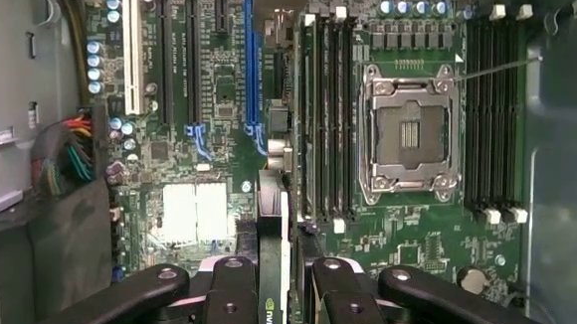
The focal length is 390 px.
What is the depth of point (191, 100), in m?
0.278
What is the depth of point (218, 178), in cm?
28.2
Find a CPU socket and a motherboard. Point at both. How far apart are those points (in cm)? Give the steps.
CPU socket: pixel (408, 114), depth ~ 28.8 cm
Motherboard: pixel (401, 141), depth ~ 28.9 cm
Difference across the image ~ 2.0 cm
Depth difference = 28.9 - 28.8 = 0.1 cm
Straight-line distance = sqrt(difference across the image**2 + depth difference**2) = sqrt(2.0**2 + 0.1**2) = 2.0 cm
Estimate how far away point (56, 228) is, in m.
0.187
